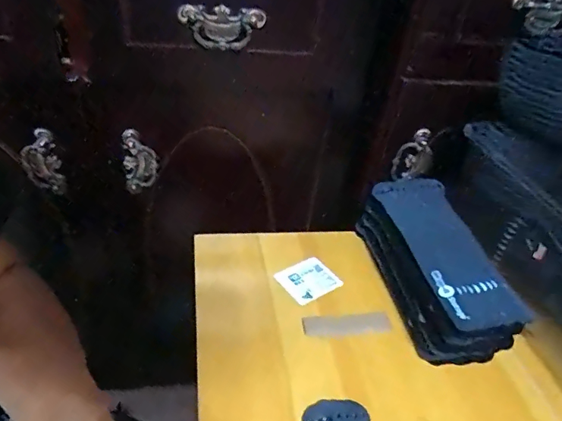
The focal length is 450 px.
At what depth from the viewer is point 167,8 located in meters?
0.46

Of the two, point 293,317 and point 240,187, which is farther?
point 240,187

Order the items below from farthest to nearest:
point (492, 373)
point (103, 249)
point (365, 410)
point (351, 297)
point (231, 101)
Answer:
point (103, 249)
point (231, 101)
point (351, 297)
point (492, 373)
point (365, 410)

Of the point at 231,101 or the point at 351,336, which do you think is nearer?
the point at 351,336

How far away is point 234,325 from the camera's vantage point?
0.44 meters

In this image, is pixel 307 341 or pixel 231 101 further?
pixel 231 101

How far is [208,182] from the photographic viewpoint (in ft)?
1.98

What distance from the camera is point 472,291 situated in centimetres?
41.3

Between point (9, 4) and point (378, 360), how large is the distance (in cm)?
49.2

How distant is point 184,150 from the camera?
57.4cm

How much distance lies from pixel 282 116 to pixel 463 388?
355 millimetres

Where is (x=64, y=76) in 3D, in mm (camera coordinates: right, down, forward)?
(-239, -149, 494)

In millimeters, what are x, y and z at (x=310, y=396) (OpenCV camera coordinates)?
(25, 155, 372)

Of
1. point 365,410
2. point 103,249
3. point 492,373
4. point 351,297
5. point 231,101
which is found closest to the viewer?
point 365,410

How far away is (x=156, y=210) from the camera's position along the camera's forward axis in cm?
60.9

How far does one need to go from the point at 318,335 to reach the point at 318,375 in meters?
0.04

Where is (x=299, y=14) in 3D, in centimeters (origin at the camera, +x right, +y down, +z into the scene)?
(2.2, -22.6, 51.4)

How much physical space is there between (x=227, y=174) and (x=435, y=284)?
0.30 meters

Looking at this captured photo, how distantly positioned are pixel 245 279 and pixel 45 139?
295 millimetres

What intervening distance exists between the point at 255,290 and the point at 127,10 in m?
0.31

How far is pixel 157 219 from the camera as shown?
2.007 ft

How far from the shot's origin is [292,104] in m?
0.54

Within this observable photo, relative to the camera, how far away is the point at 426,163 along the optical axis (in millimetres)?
589
